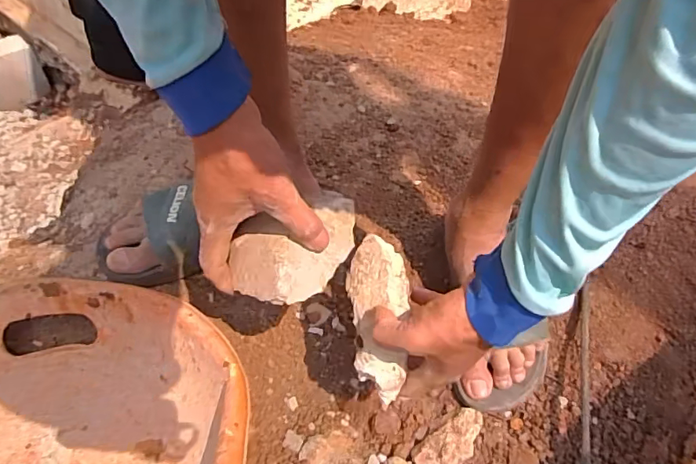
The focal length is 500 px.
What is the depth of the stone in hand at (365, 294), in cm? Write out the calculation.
Endpoints: (381, 237), (381, 404)
Actual size ~ 14.0 cm
Size in pixels = 404 - 237 = 167 px
Distance = focal length * actual size / size in pixels = 500 * 14.0 / 167 = 41.9 cm
